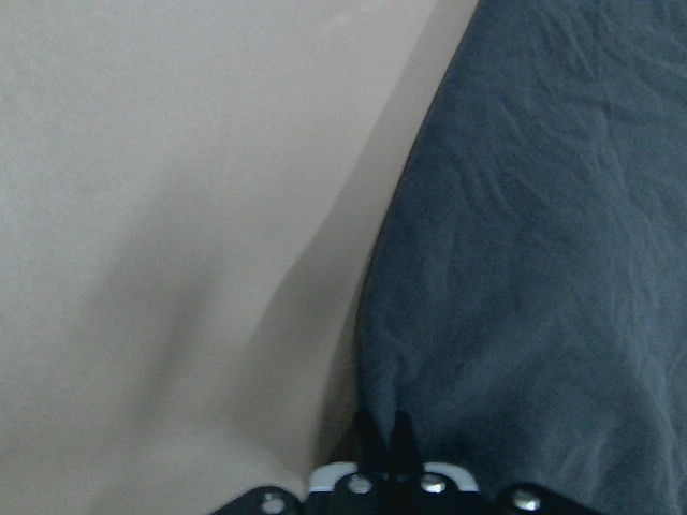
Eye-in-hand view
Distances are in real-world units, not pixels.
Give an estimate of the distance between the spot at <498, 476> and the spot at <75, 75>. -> around 0.183 metres
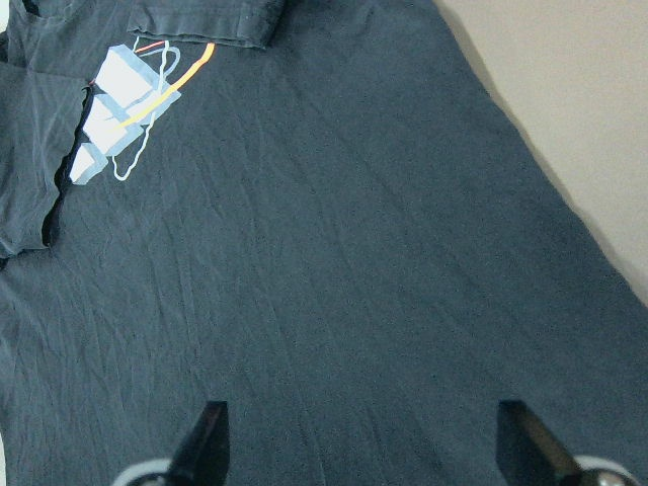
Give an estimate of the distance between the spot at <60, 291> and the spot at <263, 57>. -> around 0.288 metres
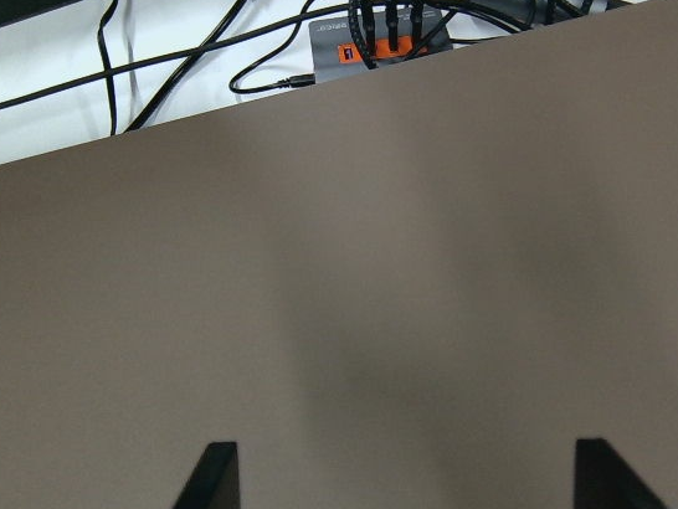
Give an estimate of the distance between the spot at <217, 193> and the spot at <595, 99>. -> around 0.207 metres
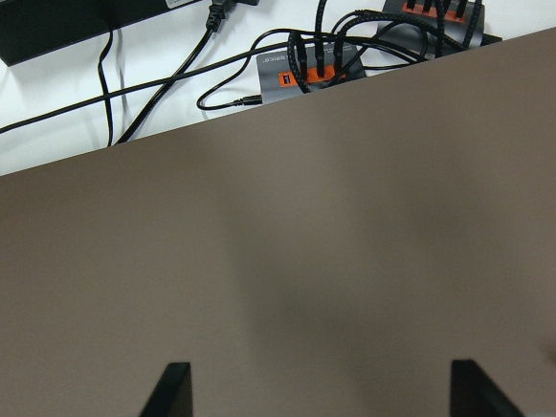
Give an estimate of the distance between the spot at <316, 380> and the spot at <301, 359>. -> around 0.014 metres
